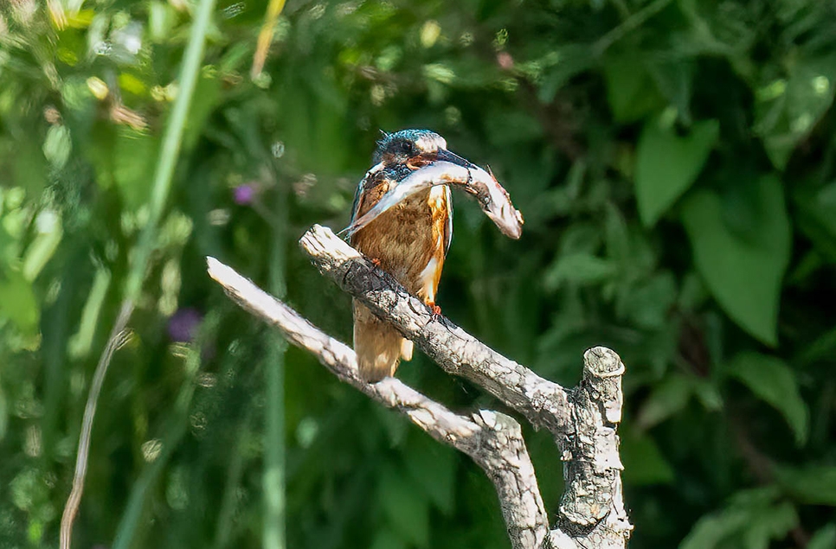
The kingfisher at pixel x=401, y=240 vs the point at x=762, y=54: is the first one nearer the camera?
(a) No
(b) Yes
(b)
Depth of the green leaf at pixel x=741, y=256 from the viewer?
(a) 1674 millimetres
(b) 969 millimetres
(b)
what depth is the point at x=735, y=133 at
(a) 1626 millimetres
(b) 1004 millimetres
(b)
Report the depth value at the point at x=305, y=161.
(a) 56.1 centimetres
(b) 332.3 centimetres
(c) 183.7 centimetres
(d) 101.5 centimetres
(d)
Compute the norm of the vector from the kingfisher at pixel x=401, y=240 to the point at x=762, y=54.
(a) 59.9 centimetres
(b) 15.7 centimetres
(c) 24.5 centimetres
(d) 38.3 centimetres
(d)
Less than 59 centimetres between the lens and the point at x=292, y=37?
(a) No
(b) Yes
(a)
